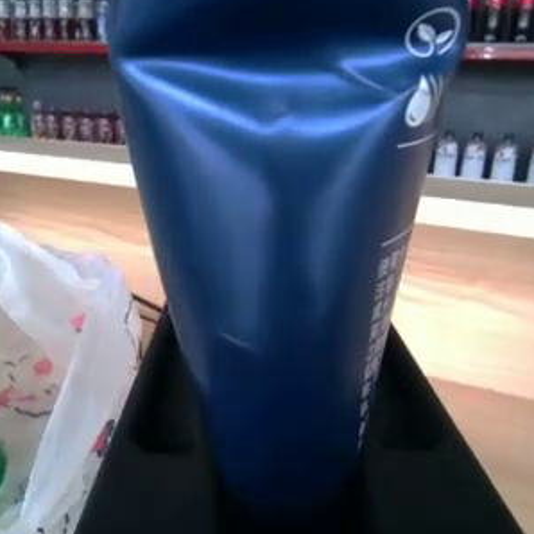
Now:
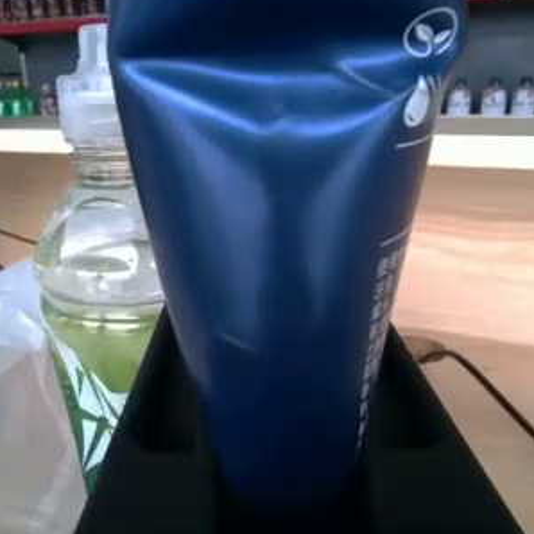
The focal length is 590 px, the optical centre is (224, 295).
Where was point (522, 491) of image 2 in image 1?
hidden
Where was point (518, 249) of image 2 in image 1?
hidden
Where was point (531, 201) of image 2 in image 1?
hidden
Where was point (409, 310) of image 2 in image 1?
hidden
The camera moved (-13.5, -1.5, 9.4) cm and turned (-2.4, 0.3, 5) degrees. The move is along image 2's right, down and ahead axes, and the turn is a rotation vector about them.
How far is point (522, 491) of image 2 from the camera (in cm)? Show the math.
Same point in image 1: hidden, so can't triangulate
Depth ≈ 31.5 cm
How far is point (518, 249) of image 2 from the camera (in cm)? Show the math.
Same point in image 1: hidden, so can't triangulate
Depth ≈ 46.5 cm
